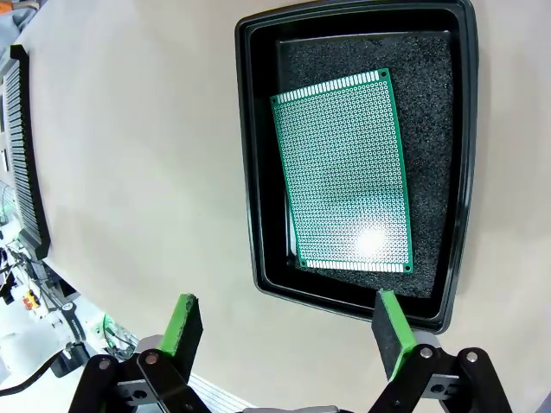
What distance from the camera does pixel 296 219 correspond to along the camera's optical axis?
0.21 metres

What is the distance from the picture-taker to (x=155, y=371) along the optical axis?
0.282 feet

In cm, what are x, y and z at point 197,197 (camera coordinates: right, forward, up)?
(-7.0, 27.3, 0.8)

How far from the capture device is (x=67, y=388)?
2489 mm

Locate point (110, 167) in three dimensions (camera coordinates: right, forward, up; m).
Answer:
(-0.202, 0.343, 0.049)

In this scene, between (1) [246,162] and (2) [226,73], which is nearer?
(1) [246,162]

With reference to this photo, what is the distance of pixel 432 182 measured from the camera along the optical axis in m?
0.16

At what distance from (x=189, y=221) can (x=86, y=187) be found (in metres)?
0.23

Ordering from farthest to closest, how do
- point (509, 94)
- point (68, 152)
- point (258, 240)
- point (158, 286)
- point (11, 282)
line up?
point (11, 282)
point (68, 152)
point (158, 286)
point (258, 240)
point (509, 94)

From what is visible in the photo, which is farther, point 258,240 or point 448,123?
point 258,240

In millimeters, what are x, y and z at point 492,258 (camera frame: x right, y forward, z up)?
(133, 156, -31)

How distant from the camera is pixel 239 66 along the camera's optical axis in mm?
182

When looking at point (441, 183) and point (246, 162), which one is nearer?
point (441, 183)

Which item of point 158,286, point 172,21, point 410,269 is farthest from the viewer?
point 158,286

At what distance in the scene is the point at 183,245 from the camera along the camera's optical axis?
0.30 metres

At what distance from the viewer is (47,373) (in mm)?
2603

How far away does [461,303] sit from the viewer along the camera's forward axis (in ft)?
0.57

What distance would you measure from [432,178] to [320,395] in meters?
0.23

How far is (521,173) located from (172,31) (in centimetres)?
28.6

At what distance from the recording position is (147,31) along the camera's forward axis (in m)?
0.25

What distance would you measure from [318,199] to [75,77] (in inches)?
15.19

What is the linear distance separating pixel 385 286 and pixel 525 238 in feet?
0.32

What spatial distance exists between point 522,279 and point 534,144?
0.08 metres
